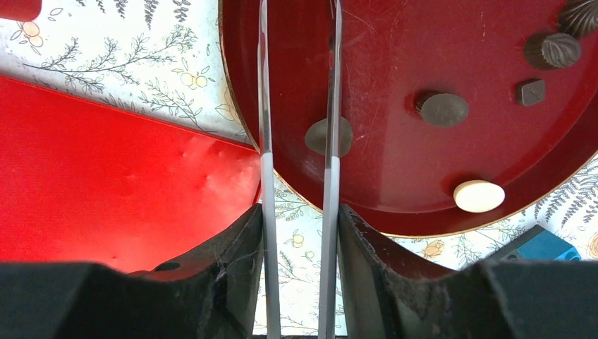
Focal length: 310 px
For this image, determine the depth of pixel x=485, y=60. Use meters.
0.226 m

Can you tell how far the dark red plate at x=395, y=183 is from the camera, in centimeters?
25.7 cm

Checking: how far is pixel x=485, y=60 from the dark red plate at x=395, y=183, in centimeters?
11.5 cm

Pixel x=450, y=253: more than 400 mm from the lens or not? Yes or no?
no

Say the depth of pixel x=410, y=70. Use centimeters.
22.6 cm

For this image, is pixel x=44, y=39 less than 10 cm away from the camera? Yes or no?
no

